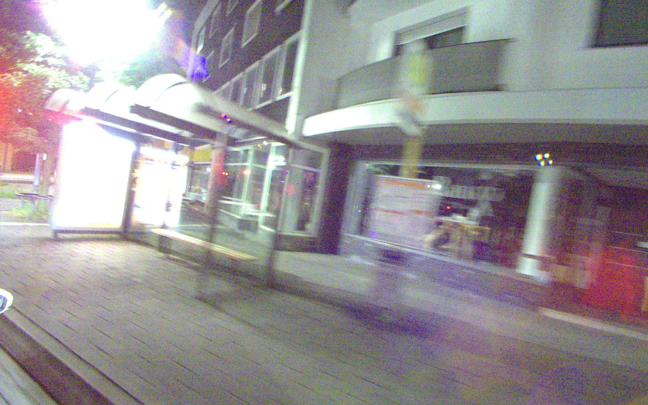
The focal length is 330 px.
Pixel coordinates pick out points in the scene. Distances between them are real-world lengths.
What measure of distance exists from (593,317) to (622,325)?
40cm

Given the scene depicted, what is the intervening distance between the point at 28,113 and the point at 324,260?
8572mm

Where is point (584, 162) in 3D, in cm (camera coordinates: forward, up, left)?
(577, 83, -449)

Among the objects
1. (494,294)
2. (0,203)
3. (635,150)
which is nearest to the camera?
(635,150)

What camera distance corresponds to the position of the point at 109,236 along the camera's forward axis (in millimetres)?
7932

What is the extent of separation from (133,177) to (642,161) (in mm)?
9849

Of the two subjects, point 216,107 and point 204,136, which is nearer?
point 216,107

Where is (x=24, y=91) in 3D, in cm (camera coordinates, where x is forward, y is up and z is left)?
(764, 265, 690)

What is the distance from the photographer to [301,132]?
30.4ft

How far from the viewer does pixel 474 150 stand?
23.4 feet

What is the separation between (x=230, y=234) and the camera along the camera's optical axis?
11.2 m

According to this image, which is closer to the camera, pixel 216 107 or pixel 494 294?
pixel 216 107

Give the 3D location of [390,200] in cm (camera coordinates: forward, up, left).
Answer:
(457, 14, -90)

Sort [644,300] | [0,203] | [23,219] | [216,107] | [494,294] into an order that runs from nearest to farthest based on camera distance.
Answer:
1. [216,107]
2. [494,294]
3. [644,300]
4. [23,219]
5. [0,203]

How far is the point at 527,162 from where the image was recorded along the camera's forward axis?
6.36 metres

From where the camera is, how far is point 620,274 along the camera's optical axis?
7.27 metres

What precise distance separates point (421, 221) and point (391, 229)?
414 mm

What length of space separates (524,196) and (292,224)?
11213mm

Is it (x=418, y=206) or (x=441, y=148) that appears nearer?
(x=418, y=206)

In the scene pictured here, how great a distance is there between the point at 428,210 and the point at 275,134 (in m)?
2.53

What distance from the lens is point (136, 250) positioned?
6.81 meters

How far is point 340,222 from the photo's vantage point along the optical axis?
9.87 metres

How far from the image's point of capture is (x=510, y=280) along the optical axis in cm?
640
